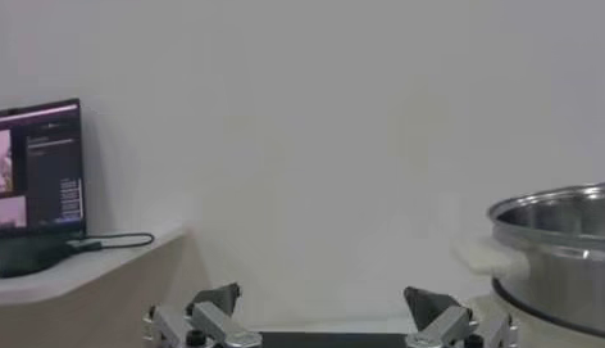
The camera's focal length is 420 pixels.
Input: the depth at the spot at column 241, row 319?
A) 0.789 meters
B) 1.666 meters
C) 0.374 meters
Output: A)
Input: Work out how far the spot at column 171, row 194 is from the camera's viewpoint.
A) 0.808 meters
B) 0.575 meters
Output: A)
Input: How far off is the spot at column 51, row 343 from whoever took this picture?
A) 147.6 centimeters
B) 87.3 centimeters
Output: B)
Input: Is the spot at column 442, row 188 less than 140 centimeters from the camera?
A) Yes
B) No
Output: A)
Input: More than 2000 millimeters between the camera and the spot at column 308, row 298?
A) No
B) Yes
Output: A)
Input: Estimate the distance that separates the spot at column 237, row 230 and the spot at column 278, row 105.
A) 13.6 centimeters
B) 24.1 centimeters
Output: B)
